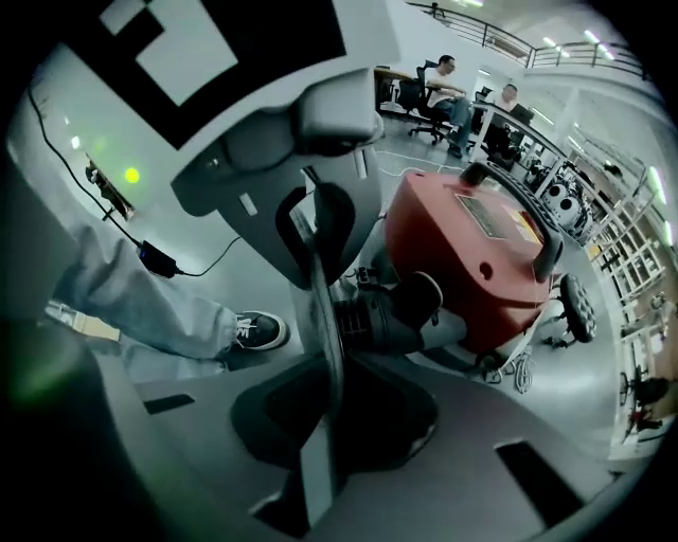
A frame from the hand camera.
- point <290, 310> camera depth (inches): 21.3
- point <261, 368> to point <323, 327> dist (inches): 1.7
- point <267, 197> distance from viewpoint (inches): 4.0
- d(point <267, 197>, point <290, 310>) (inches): 19.5
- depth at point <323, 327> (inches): 3.7
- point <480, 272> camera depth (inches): 3.7
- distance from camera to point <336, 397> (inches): 2.7
